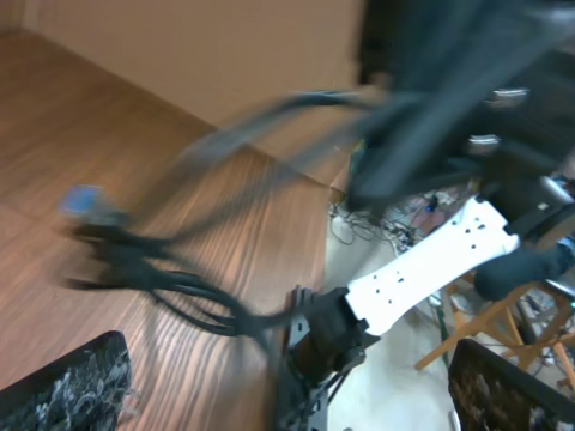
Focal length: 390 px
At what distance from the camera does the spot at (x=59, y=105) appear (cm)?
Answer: Approximately 73.2 cm
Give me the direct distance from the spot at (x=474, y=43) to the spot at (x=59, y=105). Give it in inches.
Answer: Approximately 31.4 in
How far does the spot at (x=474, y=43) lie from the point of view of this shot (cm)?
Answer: Approximately 11.6 cm
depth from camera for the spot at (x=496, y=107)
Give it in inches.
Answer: Approximately 5.9 in
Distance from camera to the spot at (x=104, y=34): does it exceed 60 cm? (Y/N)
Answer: Y
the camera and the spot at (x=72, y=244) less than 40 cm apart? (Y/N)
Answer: N
